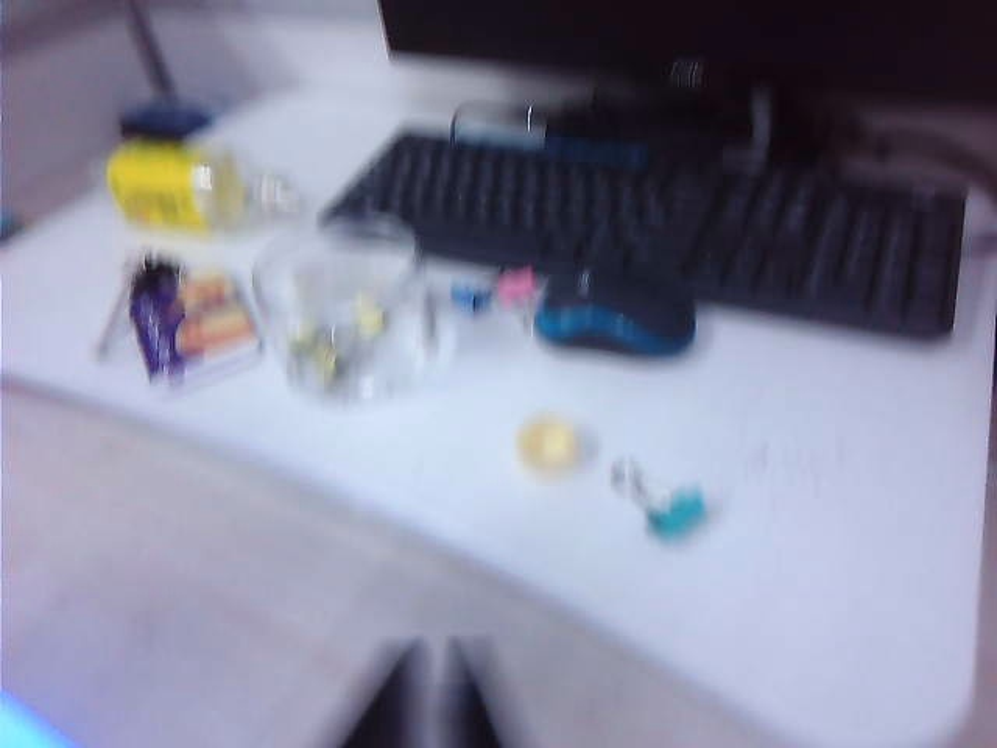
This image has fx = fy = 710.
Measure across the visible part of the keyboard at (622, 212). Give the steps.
Real size ~ 42.8 cm
Opposite edges: (368, 169), (956, 269)
Apparent size = sqrt((956 - 368)**2 + (269 - 169)**2) = 596 px
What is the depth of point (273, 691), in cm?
35.5
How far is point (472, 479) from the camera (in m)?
0.368
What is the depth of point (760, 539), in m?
0.324
